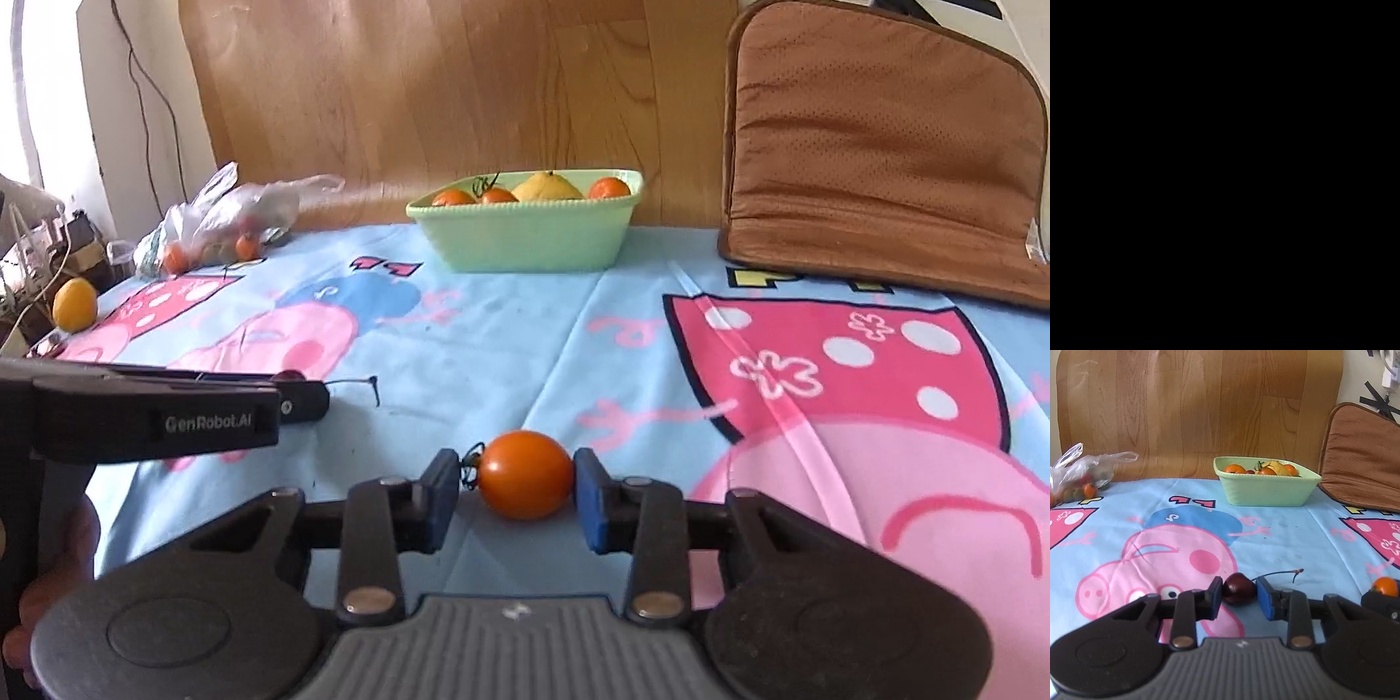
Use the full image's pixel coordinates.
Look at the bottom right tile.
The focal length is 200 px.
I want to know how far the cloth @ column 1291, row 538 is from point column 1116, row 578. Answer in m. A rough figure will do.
0.20 metres or so.
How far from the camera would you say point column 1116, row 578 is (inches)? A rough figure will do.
7 inches, roughly.
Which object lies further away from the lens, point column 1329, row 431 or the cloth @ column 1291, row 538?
I'd go with point column 1329, row 431.
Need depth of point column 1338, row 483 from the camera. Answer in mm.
Maybe 434 millimetres.
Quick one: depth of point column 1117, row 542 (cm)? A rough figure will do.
Estimated at 22 centimetres.
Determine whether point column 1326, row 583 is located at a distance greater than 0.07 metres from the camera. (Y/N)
Y
